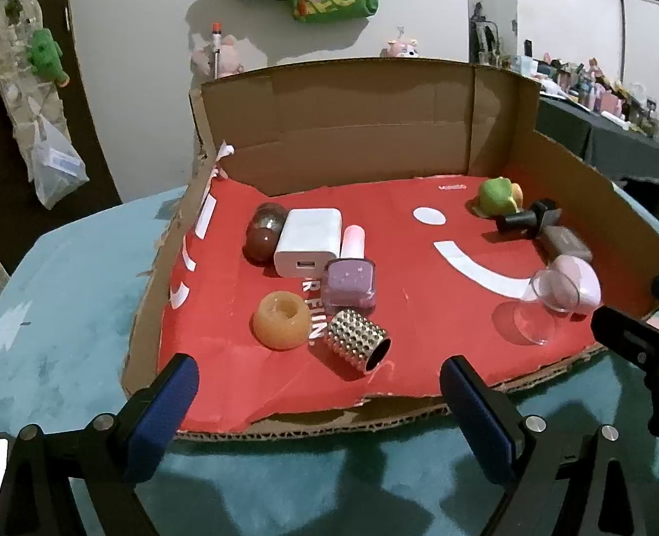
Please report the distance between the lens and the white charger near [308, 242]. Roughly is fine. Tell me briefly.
It's about 216 mm away.

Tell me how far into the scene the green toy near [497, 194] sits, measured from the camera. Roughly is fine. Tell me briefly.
It's about 261 mm away.

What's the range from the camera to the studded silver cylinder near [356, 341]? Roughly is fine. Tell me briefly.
156 mm.

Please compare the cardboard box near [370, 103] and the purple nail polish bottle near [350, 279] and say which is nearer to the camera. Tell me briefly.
Pretty sure it's the purple nail polish bottle.

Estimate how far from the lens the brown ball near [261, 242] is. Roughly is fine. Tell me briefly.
Estimated at 226 mm.

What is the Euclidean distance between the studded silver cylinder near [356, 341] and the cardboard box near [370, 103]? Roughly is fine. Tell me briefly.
approx 236 mm

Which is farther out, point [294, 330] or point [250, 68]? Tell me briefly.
Point [250, 68] is further away.

